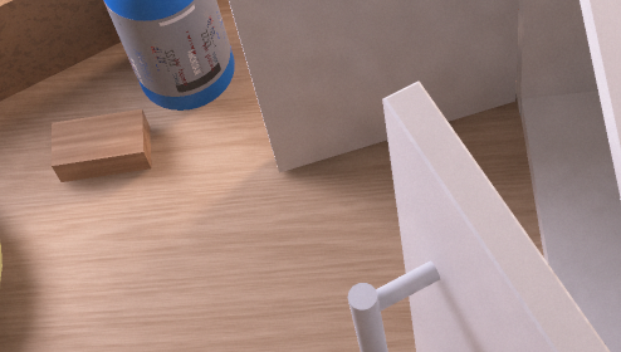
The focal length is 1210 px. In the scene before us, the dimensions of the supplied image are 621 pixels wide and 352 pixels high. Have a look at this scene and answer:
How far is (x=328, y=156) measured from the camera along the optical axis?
698mm

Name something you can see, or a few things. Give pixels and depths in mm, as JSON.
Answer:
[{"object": "block", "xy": [101, 146], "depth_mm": 704}, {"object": "bottle", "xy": [161, 0], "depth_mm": 645}]

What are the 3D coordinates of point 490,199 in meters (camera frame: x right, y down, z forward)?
(0.056, 0.007, 0.376)

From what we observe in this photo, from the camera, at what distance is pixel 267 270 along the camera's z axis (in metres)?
0.671

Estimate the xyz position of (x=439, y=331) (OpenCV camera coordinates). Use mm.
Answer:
(54, 65, 505)

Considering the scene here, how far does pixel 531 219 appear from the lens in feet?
2.186

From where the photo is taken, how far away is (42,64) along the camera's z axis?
2.450 ft

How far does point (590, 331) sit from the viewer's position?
1.148 ft

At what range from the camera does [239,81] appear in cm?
73.9

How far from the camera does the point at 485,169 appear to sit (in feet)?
2.251

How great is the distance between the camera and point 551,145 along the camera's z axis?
2.194ft
